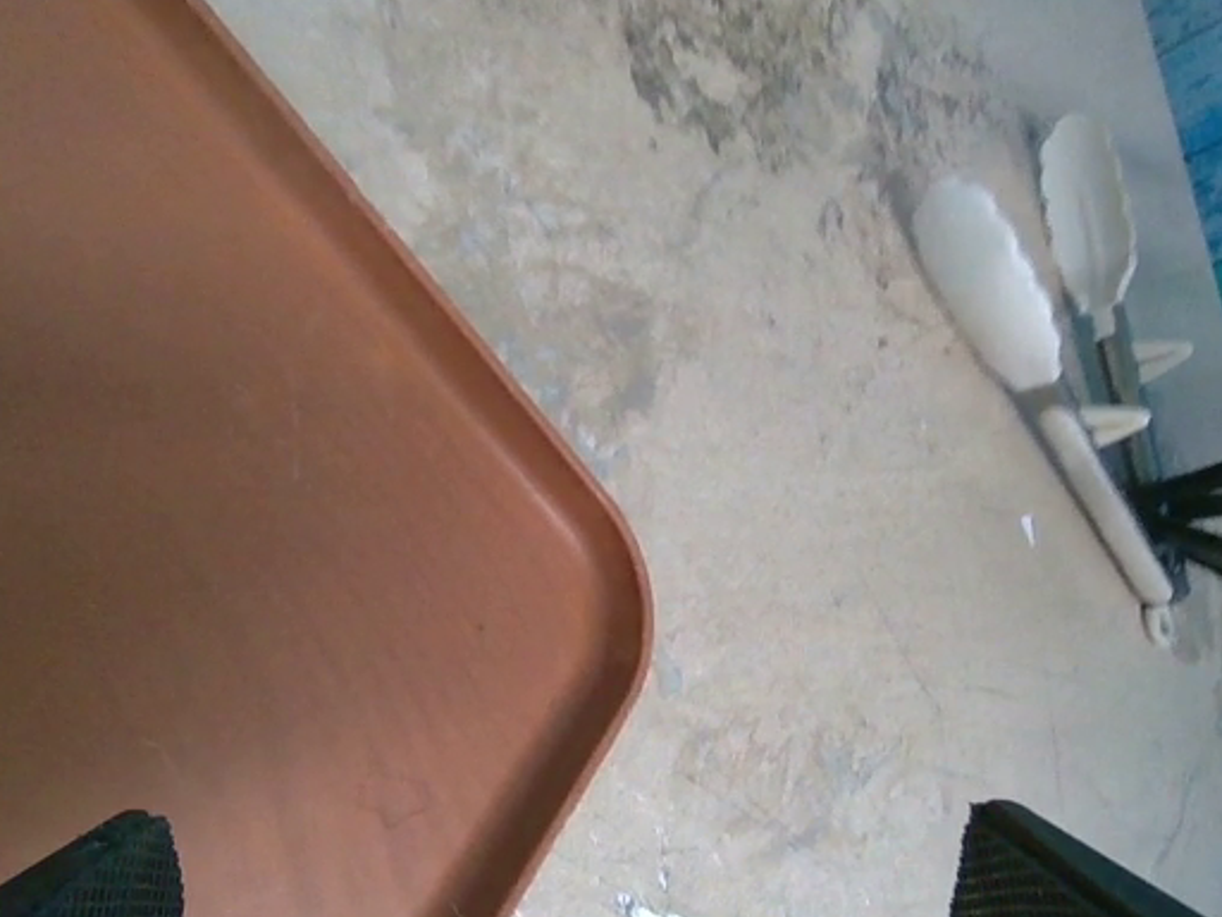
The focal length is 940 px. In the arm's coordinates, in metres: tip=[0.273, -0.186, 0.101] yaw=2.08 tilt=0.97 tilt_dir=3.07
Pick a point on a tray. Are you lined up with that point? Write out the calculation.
Tray: at (187, 526)
Going straight down, the gripper lands at: (248, 837)
Error right in the picture ≈ -0.017 m
Error up in the picture ≈ 0.054 m
Picture right, in the arm's axes = (cos(yaw), sin(yaw)) = (cos(2.08), sin(2.08)) = (-0.487, 0.873)
Picture up, in the arm's axes = (-sin(yaw), cos(yaw)) = (-0.873, -0.487)
Move = error right * picture right + error up * picture up = -0.017 * (-0.487, 0.873) + 0.054 * (-0.873, -0.487) = (-0.039, -0.041) m
Target = tip + move = (0.273, -0.186) + (-0.039, -0.041) = (0.234, -0.227) m
Distance to move = sqrt((-0.039)^2 + (-0.041)^2) = 0.057 m
Lined up (within 0.02 m)? 0.057 >= 0.02, so no
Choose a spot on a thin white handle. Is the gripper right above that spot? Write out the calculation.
Thin white handle: at (1084, 471)
Going straight down, the gripper lands at: (248, 837)
Error right in the picture ≈ 0.339 m
Error up in the picture ≈ 0.139 m
Picture right, in the arm's axes = (cos(yaw), sin(yaw)) = (cos(2.08), sin(2.08)) = (-0.487, 0.873)
Picture up, in the arm's axes = (-sin(yaw), cos(yaw)) = (-0.873, -0.487)
Move = error right * picture right + error up * picture up = 0.339 * (-0.487, 0.873) + 0.139 * (-0.873, -0.487) = (-0.286, 0.228) m
Target = tip + move = (0.273, -0.186) + (-0.286, 0.228) = (-0.013, 0.042) m
Distance to move = sqrt((-0.286)^2 + 0.228^2) = 0.366 m
Lined up (within 0.02 m)? 0.366 >= 0.02, so no
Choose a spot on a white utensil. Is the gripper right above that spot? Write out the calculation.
White utensil: at (977, 268)
Going straight down, the gripper lands at: (248, 837)
Error right in the picture ≈ 0.257 m
Error up in the picture ≈ 0.202 m
Picture right, in the arm's axes = (cos(yaw), sin(yaw)) = (cos(2.08), sin(2.08)) = (-0.487, 0.873)
Picture up, in the arm's axes = (-sin(yaw), cos(yaw)) = (-0.873, -0.487)
Move = error right * picture right + error up * picture up = 0.257 * (-0.487, 0.873) + 0.202 * (-0.873, -0.487) = (-0.302, 0.126) m
Target = tip + move = (0.273, -0.186) + (-0.302, 0.126) = (-0.029, -0.060) m
Distance to move = sqrt((-0.302)^2 + 0.126^2) = 0.327 m
Lined up (within 0.02 m)? 0.327 >= 0.02, so no
